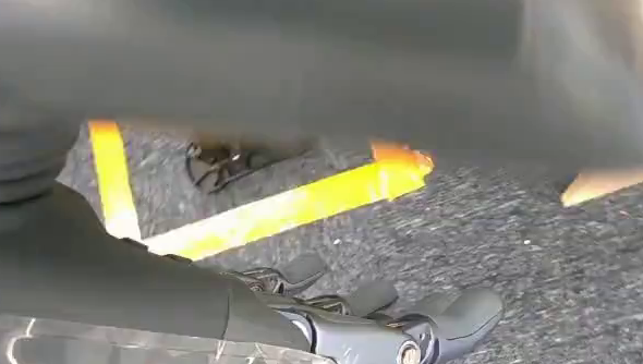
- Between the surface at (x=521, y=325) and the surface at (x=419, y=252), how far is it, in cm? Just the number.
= 20.1
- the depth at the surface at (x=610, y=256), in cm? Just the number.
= 70.9
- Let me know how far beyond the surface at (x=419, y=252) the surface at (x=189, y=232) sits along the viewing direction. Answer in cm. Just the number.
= 16.8
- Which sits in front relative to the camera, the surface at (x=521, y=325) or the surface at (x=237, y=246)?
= surface at (x=521, y=325)
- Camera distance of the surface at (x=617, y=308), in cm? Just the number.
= 69.1
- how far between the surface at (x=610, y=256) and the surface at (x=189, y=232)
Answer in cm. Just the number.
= 76.2
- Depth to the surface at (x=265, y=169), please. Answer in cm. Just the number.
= 91.6
